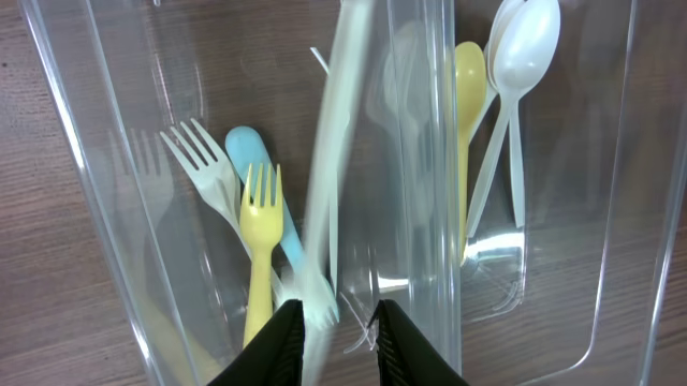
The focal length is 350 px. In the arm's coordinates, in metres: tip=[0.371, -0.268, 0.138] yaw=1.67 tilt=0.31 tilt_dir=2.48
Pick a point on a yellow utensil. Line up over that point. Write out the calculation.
Yellow utensil: pixel (261, 223)
Where the gripper would land: (296, 194)
Error right in the image ≈ -0.023 m
Error up in the image ≈ -0.011 m
Image right, in the arm's axes = (cos(yaw), sin(yaw)) = (cos(1.67), sin(1.67)) = (-0.099, 0.995)
Image up, in the arm's axes = (-sin(yaw), cos(yaw)) = (-0.995, -0.099)
Move = error right × image right + error up × image up = -0.023 × (-0.099, 0.995) + (-0.011) × (-0.995, -0.099) = (0.013, -0.022) m
Target = tip + move = (0.371, -0.268) + (0.013, -0.022) = (0.384, -0.290) m
Length of the move = √(0.013² + (-0.022)²) = 0.026 m
Lined up before the move (within 0.02 m)? 0.026 ≥ 0.02, so no
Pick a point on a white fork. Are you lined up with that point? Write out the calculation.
White fork: pixel (213, 176)
Where the gripper would land: (296, 194)
Error right in the image ≈ -0.051 m
Error up in the image ≈ 0.016 m
Image right, in the arm's axes = (cos(yaw), sin(yaw)) = (cos(1.67), sin(1.67)) = (-0.099, 0.995)
Image up, in the arm's axes = (-sin(yaw), cos(yaw)) = (-0.995, -0.099)
Move = error right × image right + error up × image up = -0.051 × (-0.099, 0.995) + 0.016 × (-0.995, -0.099) = (-0.011, -0.052) m
Target = tip + move = (0.371, -0.268) + (-0.011, -0.052) = (0.360, -0.320) m
Length of the move = √((-0.011)² + (-0.052)²) = 0.053 m
Lined up (within 0.02 m)? 0.053 ≥ 0.02, so no
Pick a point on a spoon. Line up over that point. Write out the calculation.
Spoon: pixel (528, 43)
Where the gripper would land: (296, 194)
Error right in the image ≈ 0.143 m
Error up in the image ≈ 0.097 m
Image right, in the arm's axes = (cos(yaw), sin(yaw)) = (cos(1.67), sin(1.67)) = (-0.099, 0.995)
Image up, in the arm's axes = (-sin(yaw), cos(yaw)) = (-0.995, -0.099)
Move = error right × image right + error up × image up = 0.143 × (-0.099, 0.995) + 0.097 × (-0.995, -0.099) = (-0.111, 0.133) m
Target = tip + move = (0.371, -0.268) + (-0.111, 0.133) = (0.260, -0.135) m
Length of the move = √((-0.111)² + 0.133²) = 0.173 m
Lined up before the move (within 0.02 m)? 0.173 ≥ 0.02, so no
